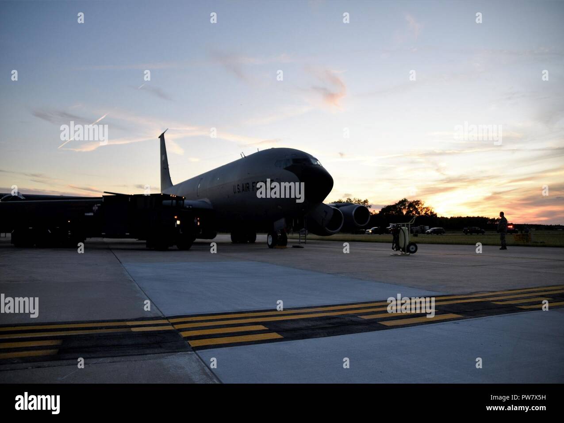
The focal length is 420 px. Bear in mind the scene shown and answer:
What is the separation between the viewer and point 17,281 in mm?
8168

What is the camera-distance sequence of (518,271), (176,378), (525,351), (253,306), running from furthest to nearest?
(518,271) → (253,306) → (525,351) → (176,378)

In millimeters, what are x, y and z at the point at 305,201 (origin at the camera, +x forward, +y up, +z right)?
(18457, 424, 1039)

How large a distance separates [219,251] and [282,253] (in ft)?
11.3

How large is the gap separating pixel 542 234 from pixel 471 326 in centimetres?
7241

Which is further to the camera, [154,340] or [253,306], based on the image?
[253,306]

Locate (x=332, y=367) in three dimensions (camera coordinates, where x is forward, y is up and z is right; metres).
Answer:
(3.45, -1.30, 0.42)

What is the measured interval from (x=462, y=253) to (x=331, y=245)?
9.48 metres

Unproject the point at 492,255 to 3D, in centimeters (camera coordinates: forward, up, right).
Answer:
(1599, -167, 808)

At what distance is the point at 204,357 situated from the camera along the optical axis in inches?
147

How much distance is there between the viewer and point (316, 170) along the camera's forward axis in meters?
18.4

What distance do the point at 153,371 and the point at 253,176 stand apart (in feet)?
56.9

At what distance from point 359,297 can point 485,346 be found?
9.49 feet

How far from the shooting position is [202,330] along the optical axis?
469 cm

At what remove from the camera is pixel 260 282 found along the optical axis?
27.7 feet

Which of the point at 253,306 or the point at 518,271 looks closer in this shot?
the point at 253,306

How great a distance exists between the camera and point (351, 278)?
9.08m

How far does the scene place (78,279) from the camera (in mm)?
8484

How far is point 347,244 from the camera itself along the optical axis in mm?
26610

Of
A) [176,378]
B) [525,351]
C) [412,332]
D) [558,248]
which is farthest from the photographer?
[558,248]

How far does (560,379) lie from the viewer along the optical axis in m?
3.21

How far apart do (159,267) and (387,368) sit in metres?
8.82

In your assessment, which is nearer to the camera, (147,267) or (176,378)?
(176,378)
